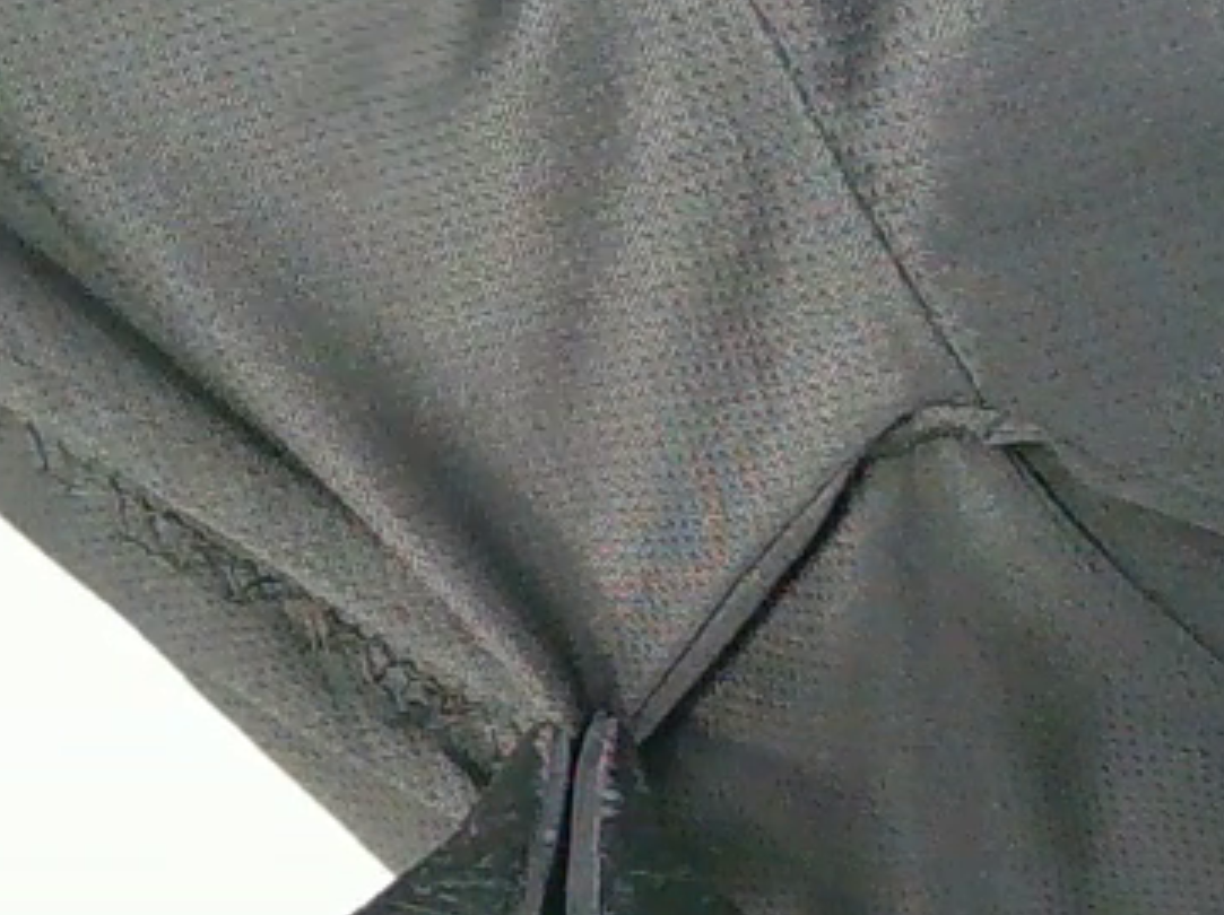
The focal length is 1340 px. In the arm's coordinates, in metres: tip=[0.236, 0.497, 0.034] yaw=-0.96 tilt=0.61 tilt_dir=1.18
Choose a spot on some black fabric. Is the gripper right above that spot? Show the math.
Black fabric: pixel (445, 225)
Spot straight below the gripper: (592, 744)
Gap right in the image ≈ -0.014 m
Gap up in the image ≈ 0.058 m
Image right, in the arm's axes = (cos(yaw), sin(yaw)) = (cos(-0.96), sin(-0.96)) = (0.574, -0.819)
Image up, in the arm's axes = (-sin(yaw), cos(yaw)) = (0.819, 0.574)
Move = gap right × image right + gap up × image up = -0.014 × (0.574, -0.819) + 0.058 × (0.819, 0.574) = (0.039, 0.045) m
Goal = tip + move = (0.236, 0.497) + (0.039, 0.045) = (0.275, 0.542) m
Distance to move = √(0.039² + 0.045²) = 0.060 m
Lined up (within 0.02 m)? 0.060 ≥ 0.02, so no
